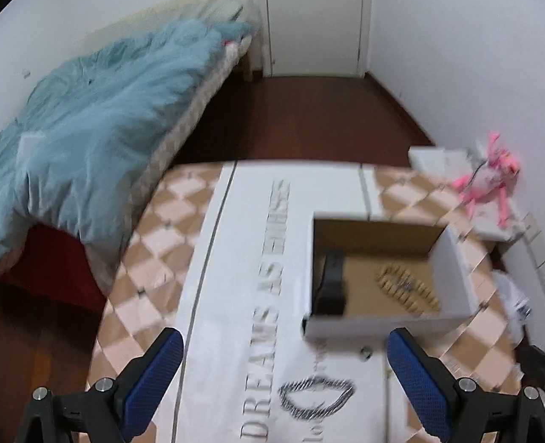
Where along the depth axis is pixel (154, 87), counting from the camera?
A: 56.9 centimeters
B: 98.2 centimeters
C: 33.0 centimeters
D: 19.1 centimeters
A
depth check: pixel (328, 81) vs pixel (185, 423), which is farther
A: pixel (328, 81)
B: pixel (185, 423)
A
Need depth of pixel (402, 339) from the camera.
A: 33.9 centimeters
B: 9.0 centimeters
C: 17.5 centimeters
B
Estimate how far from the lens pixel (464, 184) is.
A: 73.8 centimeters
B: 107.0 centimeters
A
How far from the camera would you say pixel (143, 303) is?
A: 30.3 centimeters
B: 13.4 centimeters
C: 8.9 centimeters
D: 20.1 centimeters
A
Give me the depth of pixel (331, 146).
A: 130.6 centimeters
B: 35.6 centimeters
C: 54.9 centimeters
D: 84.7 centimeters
A
